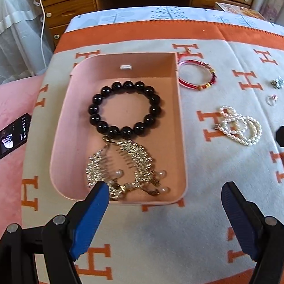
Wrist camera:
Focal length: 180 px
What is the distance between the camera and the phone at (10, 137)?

38.1 centimetres

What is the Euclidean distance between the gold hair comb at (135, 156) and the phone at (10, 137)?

39.4 centimetres

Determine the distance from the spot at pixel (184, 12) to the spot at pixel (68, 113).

36.5 centimetres

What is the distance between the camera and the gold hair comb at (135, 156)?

19.4 centimetres

